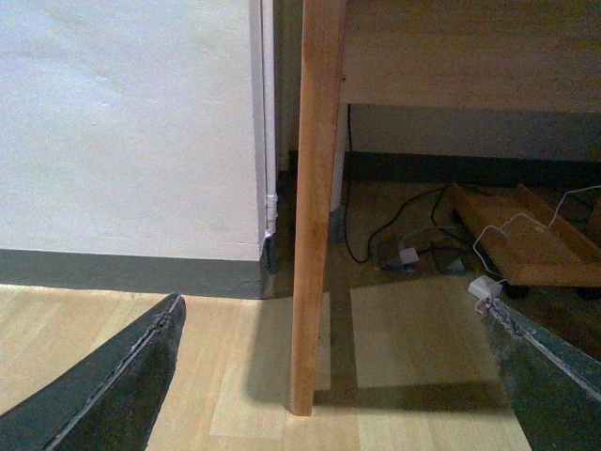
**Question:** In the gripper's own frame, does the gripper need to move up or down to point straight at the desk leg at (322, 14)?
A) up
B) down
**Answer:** A

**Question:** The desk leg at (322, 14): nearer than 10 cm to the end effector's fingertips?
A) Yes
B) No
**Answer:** B

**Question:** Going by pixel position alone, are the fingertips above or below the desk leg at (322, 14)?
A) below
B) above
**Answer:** A

